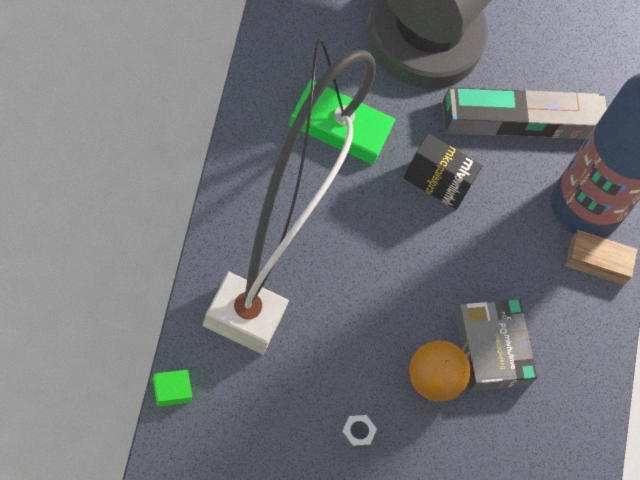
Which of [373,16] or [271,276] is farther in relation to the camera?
[373,16]

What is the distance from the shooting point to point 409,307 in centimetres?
175.2

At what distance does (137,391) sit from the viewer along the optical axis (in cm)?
249.2

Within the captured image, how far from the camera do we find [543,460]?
1705 mm

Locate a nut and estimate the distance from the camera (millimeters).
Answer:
[362,423], 1676 millimeters

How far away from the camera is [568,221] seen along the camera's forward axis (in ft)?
5.94

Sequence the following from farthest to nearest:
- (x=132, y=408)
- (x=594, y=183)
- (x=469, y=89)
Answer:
(x=132, y=408) → (x=469, y=89) → (x=594, y=183)

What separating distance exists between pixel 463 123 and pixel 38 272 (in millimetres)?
964

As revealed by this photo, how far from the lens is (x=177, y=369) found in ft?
5.51

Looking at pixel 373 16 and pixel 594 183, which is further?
pixel 373 16

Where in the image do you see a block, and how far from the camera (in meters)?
[601, 257], 1.791 meters

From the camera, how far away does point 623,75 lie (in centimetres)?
192.6

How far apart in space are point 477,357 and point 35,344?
1.00 metres

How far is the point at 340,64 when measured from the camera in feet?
5.11

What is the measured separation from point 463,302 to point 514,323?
6.5cm

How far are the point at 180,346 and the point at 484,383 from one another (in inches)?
12.93

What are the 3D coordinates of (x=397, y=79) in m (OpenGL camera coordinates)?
(0.091, 0.189, -1.865)

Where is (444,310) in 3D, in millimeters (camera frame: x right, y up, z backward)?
(138, -78, -1758)

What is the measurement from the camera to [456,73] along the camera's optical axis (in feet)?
6.07
